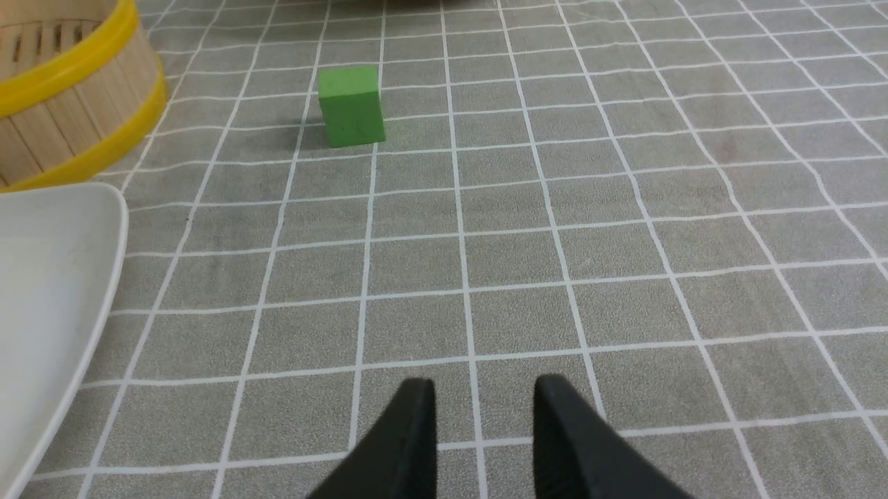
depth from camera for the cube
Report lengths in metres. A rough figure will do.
Approximately 0.35 meters.
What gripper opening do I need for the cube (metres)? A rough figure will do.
It's about 0.03 meters across.
